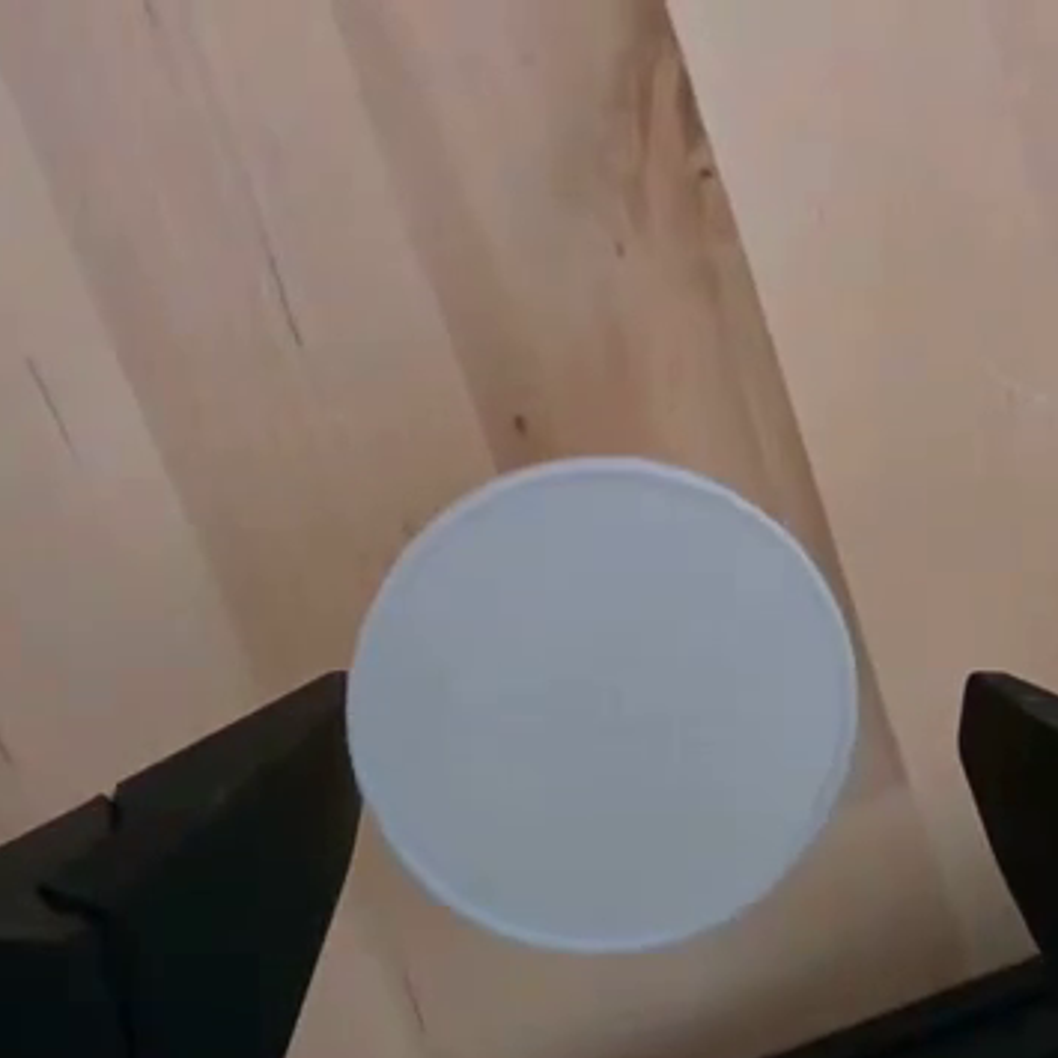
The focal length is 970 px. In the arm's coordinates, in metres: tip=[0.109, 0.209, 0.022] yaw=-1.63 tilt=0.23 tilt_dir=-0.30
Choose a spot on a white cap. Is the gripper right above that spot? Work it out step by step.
White cap: pixel (600, 701)
Going straight down, the gripper lands at: (677, 705)
Error right in the picture ≈ -0.011 m
Error up in the picture ≈ 0.008 m
Picture right, in the arm's axes = (cos(yaw), sin(yaw)) = (cos(-1.63), sin(-1.63)) = (-0.059, -0.998)
Picture up, in the arm's axes = (-sin(yaw), cos(yaw)) = (0.998, -0.059)
Move = error right * picture right + error up * picture up = -0.011 * (-0.059, -0.998) + 0.008 * (0.998, -0.059) = (0.009, 0.011) m
New position = tip + move = (0.109, 0.209) + (0.009, 0.011) = (0.118, 0.220) m
Distance to move = sqrt(0.009^2 + 0.011^2) = 0.014 m
Lined up (within 0.02 m)? 0.014 < 0.02, so yes
